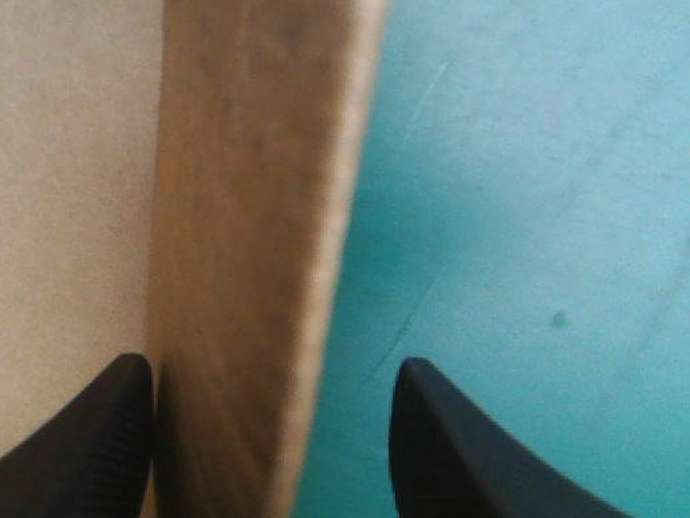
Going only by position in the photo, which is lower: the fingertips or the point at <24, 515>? the point at <24, 515>
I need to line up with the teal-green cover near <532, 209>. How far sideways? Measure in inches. 2.4in to the right
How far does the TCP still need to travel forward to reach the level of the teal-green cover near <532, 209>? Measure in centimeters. about 4.3cm
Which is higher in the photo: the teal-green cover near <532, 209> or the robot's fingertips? the teal-green cover near <532, 209>
